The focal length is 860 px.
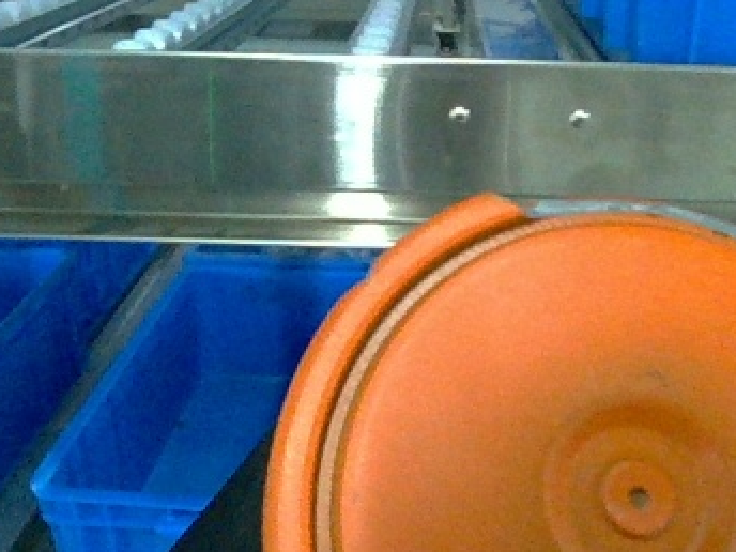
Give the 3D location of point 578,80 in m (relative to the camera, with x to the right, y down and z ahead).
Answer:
(0.095, -0.088, 0.377)

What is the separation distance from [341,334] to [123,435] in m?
0.841

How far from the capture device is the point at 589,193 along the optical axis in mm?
406

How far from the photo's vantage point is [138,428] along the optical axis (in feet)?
2.980

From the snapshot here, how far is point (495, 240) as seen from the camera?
0.234 ft

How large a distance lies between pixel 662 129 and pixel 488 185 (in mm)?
85

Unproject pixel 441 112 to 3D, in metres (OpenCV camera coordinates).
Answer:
(0.034, -0.076, 0.392)

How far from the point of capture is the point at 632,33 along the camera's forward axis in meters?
0.390

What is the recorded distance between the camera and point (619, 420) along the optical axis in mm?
72

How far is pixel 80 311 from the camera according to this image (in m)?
1.141

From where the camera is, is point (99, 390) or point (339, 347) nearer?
point (339, 347)

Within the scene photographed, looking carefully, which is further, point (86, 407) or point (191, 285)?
point (191, 285)

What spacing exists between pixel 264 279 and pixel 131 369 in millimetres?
241

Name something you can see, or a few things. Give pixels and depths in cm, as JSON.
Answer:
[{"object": "close orange cap", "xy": [642, 471], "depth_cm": 7.1}]

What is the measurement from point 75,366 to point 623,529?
1.126m

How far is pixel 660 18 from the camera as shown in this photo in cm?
37.6

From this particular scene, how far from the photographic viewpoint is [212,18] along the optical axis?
26.41 inches

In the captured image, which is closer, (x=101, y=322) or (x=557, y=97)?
(x=557, y=97)
